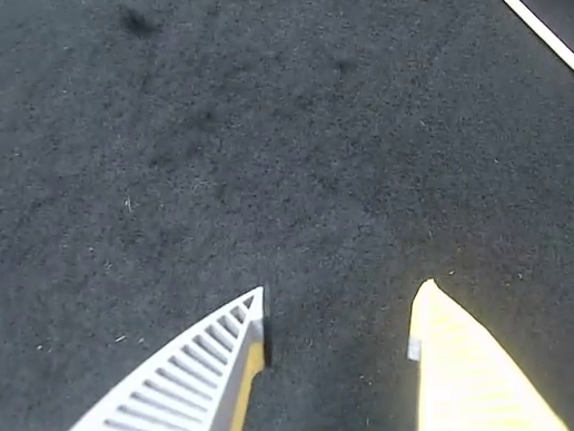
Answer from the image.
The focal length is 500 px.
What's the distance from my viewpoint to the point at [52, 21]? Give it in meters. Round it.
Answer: about 0.26 meters
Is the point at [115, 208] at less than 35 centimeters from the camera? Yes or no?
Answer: yes
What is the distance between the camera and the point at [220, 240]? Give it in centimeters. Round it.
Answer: about 21 centimeters
